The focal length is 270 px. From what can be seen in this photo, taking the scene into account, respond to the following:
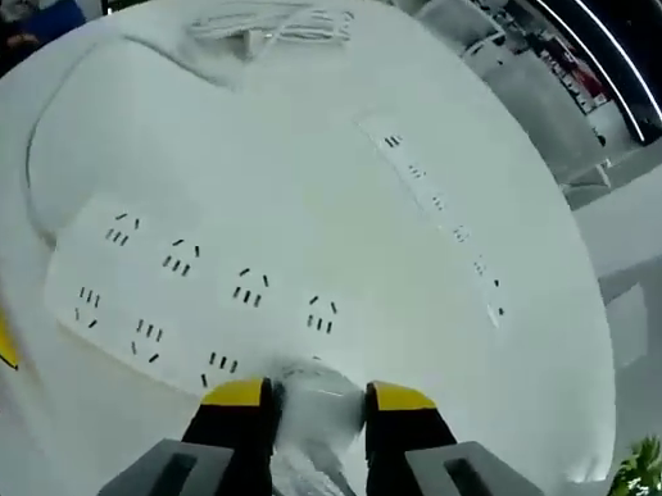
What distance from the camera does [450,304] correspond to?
0.23 meters

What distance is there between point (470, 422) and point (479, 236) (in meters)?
0.20

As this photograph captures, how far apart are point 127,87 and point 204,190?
0.16 m

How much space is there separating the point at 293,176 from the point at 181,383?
0.17 metres

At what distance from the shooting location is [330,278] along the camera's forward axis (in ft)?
0.63

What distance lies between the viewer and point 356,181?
0.23 meters

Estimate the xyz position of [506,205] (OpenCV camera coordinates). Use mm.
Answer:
(263, -67, 343)

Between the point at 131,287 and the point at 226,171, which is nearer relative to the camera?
the point at 131,287

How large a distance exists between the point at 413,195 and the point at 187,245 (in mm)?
207

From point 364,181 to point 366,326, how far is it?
4.98 inches

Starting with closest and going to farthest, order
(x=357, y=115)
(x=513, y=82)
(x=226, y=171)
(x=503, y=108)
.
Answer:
(x=226, y=171) < (x=357, y=115) < (x=503, y=108) < (x=513, y=82)

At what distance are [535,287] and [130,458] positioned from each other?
0.49 m

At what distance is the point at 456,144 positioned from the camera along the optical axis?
33.8 centimetres

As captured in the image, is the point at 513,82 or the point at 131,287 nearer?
the point at 131,287

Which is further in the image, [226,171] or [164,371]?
[226,171]

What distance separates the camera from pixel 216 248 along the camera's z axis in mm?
168

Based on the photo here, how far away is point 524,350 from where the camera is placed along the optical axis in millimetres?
260

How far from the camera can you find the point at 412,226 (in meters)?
0.24

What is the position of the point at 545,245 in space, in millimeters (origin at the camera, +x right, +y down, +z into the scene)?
(388, -12, 377)

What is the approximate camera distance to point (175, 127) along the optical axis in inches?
7.24

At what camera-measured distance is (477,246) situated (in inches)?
10.87

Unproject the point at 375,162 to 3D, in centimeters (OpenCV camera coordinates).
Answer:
(4.3, -8.4, 25.3)

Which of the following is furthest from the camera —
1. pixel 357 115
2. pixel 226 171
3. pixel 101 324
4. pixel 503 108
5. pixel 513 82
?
pixel 513 82
